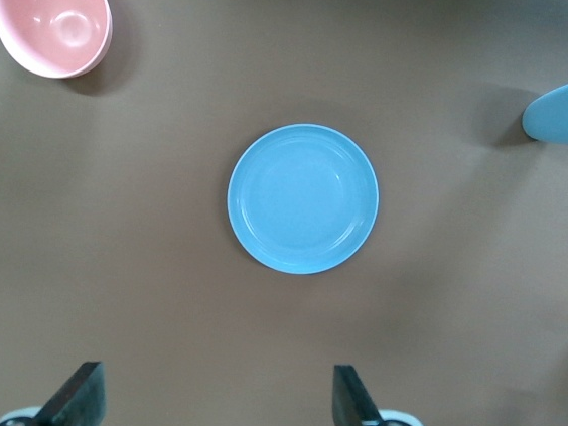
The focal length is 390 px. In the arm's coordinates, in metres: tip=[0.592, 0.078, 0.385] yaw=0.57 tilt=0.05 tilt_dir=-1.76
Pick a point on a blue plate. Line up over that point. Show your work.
Blue plate: pixel (302, 198)
Where the gripper would land: (246, 234)
Gap right in the picture ≈ 0.077 m
Gap up in the picture ≈ 0.047 m
Picture right, in the arm's axes = (cos(yaw), sin(yaw)) = (cos(0.57), sin(0.57)) = (0.842, 0.540)
Picture up, in the arm's axes = (-sin(yaw), cos(yaw)) = (-0.540, 0.842)
Move = gap right * picture right + gap up * picture up = 0.077 * (0.842, 0.540) + 0.047 * (-0.540, 0.842) = (0.039, 0.081) m
New position = tip + move = (0.592, 0.078) + (0.039, 0.081) = (0.631, 0.159) m
Distance to move = sqrt(0.039^2 + 0.081^2) = 0.090 m
Lined up before the move (within 0.02 m)? 0.090 >= 0.02, so no
